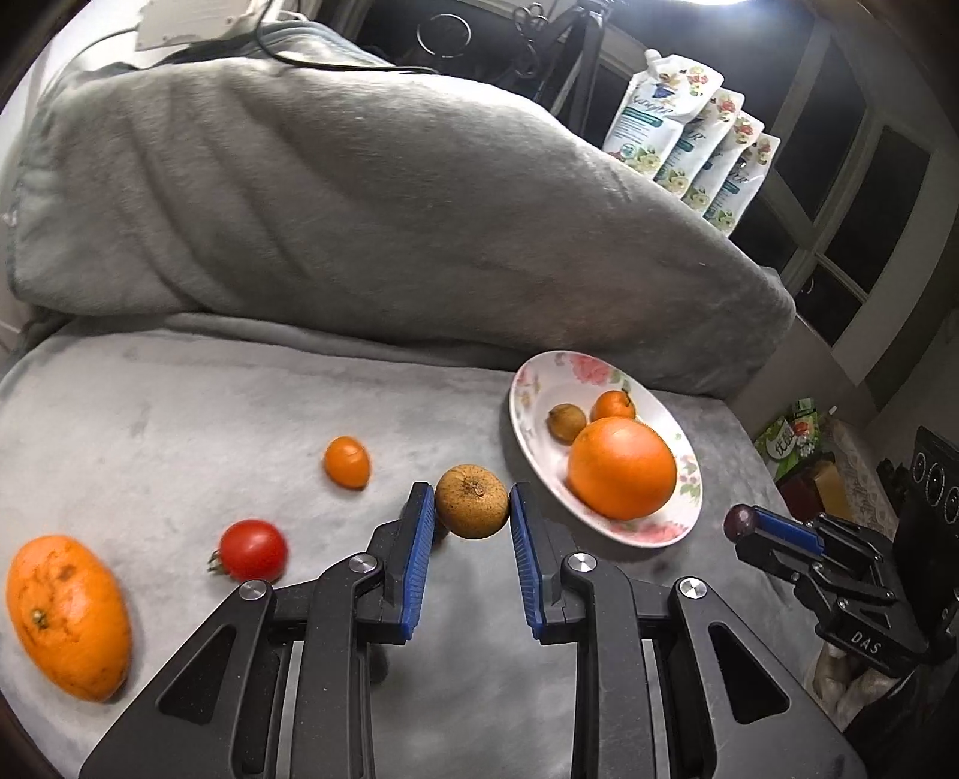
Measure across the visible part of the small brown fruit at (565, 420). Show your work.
True size ≈ 2.9 cm
Edges: (553, 437), (577, 406)
Apparent size = √((577 − 553)² + (437 − 406)²) = 39 px
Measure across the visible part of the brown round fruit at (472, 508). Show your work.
True size ≈ 2.7 cm
Edges: (467, 464), (476, 539)
Apparent size = √((476 − 467)² + (539 − 464)²) = 76 px
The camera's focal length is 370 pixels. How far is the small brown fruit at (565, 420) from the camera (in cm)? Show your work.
Depth = focal length × true size / apparent size = 370 × 2.9 / 39 = 27.5 cm
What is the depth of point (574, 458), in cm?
22.3
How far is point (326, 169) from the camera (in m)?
0.163
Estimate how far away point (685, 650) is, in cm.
5.1
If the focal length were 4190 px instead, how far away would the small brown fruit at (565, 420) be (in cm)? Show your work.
Depth = focal length × true size / apparent size = 4190 × 2.9 / 39 = 311.6 cm
